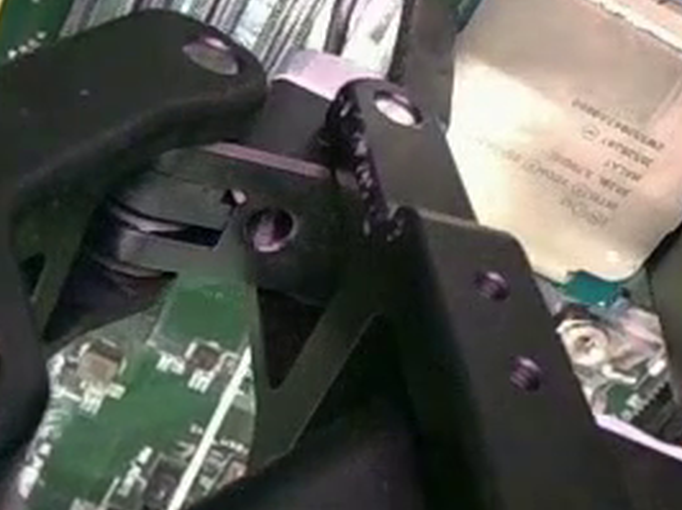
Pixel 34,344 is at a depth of 7 cm.
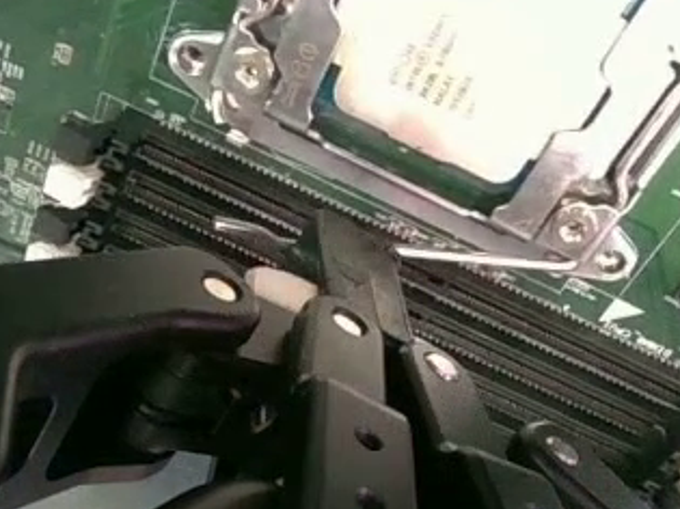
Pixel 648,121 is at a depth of 16 cm.
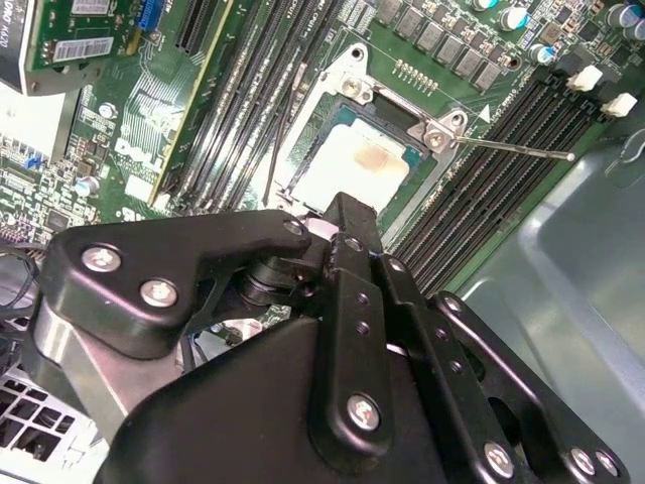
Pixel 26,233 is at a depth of 24 cm.
